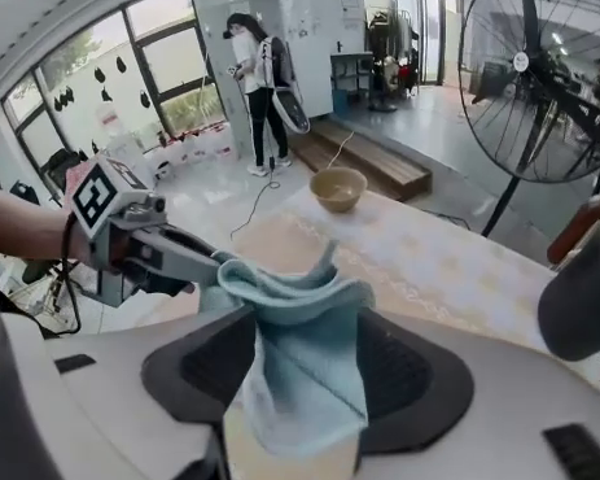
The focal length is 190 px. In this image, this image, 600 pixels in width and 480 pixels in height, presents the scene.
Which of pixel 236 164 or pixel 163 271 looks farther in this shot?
pixel 236 164

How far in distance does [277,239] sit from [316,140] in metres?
2.208

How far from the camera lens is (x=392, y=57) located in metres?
2.154

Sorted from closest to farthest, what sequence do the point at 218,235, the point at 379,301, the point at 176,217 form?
the point at 379,301, the point at 218,235, the point at 176,217

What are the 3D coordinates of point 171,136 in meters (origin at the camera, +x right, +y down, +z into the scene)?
(-2.039, -1.556, 2.471)

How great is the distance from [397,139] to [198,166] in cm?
257.7

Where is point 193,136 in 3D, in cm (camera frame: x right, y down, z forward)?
(-145.4, -135.3, 221.3)

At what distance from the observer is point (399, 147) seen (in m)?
1.528

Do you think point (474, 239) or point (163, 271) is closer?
point (163, 271)

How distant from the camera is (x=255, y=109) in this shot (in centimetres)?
161.6

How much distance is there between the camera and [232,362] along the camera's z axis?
7.9cm

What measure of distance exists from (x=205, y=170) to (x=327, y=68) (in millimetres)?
2149

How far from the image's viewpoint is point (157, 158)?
2292mm

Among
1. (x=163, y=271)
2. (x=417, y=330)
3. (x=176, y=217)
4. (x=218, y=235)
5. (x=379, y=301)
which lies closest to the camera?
(x=417, y=330)

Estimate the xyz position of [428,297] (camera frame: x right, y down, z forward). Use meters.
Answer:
(0.182, 0.087, 0.250)

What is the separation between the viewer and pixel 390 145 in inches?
63.76

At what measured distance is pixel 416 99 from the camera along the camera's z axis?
8.164ft

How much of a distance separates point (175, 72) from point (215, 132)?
1.220 meters

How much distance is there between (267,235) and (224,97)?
2.561 meters

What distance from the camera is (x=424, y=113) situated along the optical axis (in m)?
2.007

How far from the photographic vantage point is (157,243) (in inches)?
6.68

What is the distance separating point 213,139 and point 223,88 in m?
0.670
